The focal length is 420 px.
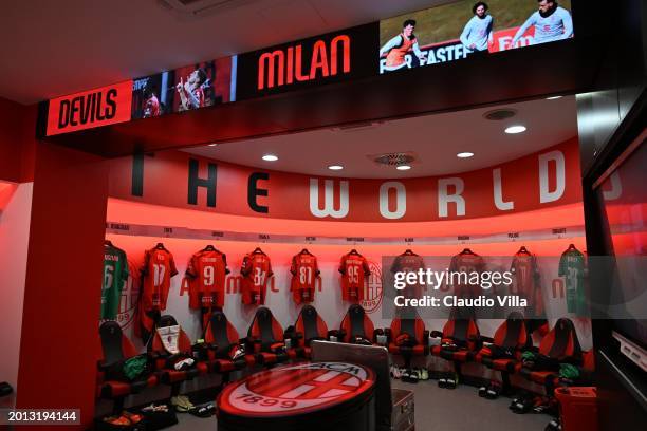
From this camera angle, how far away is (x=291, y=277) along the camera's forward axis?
247 inches

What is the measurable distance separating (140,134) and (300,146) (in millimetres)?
2076

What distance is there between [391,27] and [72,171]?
108 inches

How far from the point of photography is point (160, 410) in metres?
4.06

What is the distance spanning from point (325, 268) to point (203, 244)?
1944mm

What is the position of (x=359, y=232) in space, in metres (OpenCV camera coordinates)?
(0.58, 0.28, 6.62)

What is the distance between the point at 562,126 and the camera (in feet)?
13.1

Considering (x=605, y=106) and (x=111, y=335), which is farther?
(x=111, y=335)

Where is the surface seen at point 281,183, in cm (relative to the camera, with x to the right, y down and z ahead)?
(-60, -46, 600)

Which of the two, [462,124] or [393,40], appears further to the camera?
[462,124]

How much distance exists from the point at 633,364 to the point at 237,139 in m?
2.61

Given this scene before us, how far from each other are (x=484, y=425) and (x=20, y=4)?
4.78 m

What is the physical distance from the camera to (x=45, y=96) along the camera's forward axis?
309cm

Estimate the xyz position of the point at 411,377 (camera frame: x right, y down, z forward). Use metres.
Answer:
(1.18, 2.16, 5.55)

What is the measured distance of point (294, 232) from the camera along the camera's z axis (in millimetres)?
6383

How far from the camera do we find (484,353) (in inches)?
199

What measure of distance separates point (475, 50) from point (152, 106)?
1924 mm

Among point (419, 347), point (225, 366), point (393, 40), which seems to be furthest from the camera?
point (419, 347)

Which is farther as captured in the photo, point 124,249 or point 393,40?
point 124,249

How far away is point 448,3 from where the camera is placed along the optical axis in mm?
1963

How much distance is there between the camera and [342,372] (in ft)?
8.16

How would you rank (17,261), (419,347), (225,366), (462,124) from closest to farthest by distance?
(17,261) < (462,124) < (225,366) < (419,347)

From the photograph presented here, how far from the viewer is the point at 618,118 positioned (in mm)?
1407
